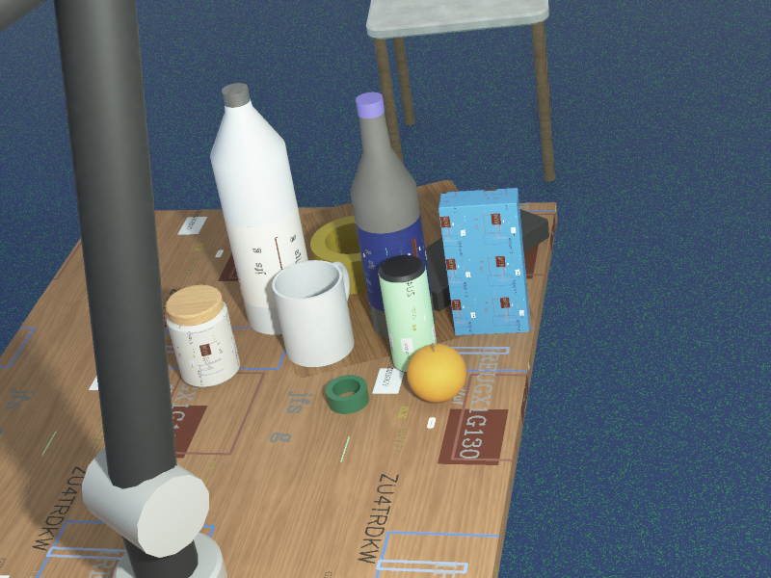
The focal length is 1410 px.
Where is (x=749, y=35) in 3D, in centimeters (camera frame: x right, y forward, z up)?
(106.6, 412.0, 74.4)

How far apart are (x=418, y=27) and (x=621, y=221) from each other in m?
0.67

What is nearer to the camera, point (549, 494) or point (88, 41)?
point (88, 41)

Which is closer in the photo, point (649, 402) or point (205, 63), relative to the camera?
point (649, 402)

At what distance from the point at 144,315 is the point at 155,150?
9.470 ft

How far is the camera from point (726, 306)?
302.2 centimetres

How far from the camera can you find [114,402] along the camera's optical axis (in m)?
1.23

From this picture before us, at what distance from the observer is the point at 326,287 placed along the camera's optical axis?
1683mm

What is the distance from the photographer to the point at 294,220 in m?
1.66

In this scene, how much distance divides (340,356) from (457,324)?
0.468ft

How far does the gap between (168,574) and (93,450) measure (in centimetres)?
29.7

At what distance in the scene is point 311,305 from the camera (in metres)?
1.61

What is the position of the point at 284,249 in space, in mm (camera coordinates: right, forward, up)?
(-119, 1662, 46)

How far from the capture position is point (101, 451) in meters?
1.31

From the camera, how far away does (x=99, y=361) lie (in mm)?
1221

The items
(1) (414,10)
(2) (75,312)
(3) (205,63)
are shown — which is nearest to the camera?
(2) (75,312)

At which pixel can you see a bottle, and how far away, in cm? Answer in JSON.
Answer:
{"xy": [384, 205], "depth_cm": 157.3}

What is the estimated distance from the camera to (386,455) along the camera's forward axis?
4.934ft
